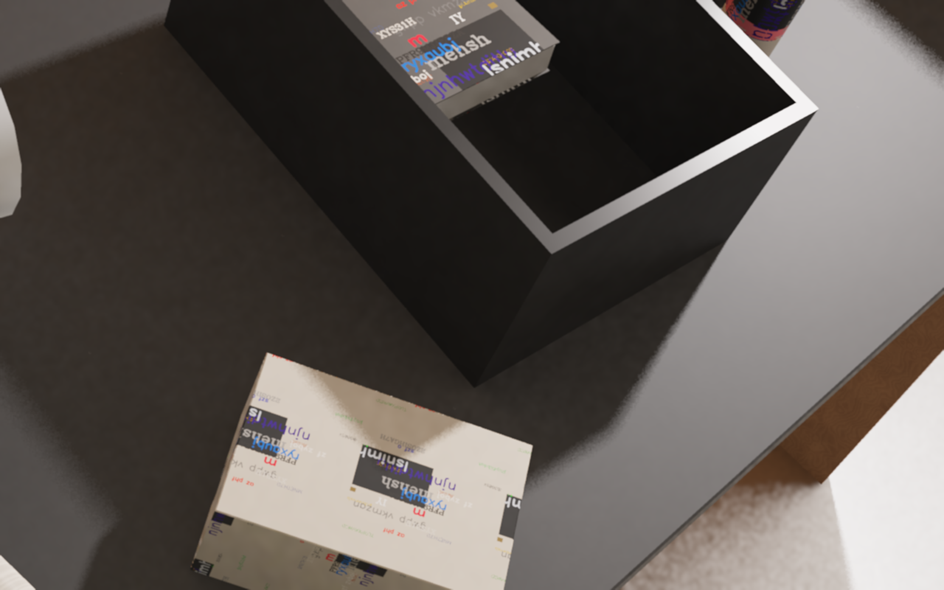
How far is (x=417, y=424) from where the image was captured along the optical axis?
1260 mm

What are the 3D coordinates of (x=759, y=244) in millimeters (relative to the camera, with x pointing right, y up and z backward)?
(243, 43, -1580)

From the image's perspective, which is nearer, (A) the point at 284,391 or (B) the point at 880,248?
(A) the point at 284,391

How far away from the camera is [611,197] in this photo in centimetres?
155.4

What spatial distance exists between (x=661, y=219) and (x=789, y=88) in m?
0.16

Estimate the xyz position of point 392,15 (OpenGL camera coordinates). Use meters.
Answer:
(-0.060, 0.212, -1.413)

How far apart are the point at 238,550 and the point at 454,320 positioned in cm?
26.7

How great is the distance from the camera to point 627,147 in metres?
1.59

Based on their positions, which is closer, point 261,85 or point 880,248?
point 261,85

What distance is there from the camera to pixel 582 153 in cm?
157.3

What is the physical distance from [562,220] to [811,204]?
9.79 inches

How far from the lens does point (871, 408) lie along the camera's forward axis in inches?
93.99

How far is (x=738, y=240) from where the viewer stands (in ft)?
5.17

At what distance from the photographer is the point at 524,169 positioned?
1.54 m

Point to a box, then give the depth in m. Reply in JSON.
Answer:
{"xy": [359, 493], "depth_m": 1.214}

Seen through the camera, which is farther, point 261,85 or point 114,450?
point 261,85

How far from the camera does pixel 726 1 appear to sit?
1.76 m

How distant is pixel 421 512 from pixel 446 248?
0.22 meters
